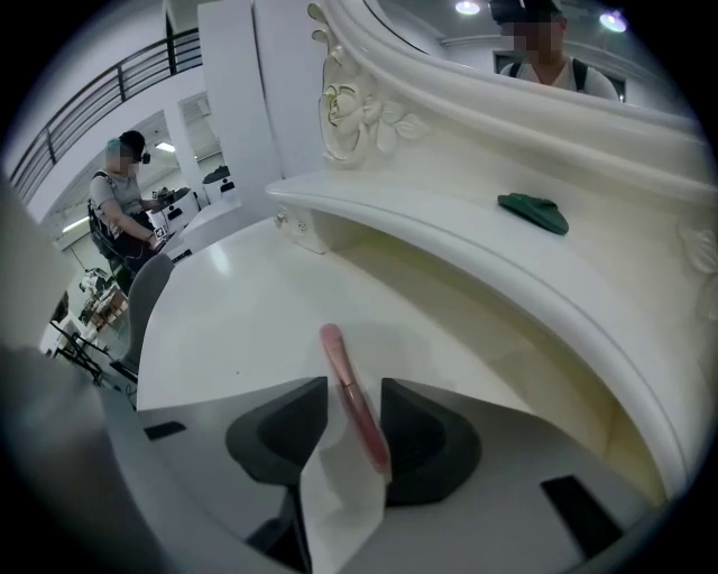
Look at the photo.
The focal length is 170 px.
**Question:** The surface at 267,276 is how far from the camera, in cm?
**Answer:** approx. 21.3cm

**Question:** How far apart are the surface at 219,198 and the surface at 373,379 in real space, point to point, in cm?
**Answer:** approx. 234.3cm

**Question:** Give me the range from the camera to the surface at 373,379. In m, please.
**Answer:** approx. 0.112m

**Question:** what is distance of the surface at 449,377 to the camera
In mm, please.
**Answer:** approx. 105mm

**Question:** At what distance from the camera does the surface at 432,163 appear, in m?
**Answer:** approx. 0.135m

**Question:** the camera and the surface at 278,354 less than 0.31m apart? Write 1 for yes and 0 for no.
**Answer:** 1

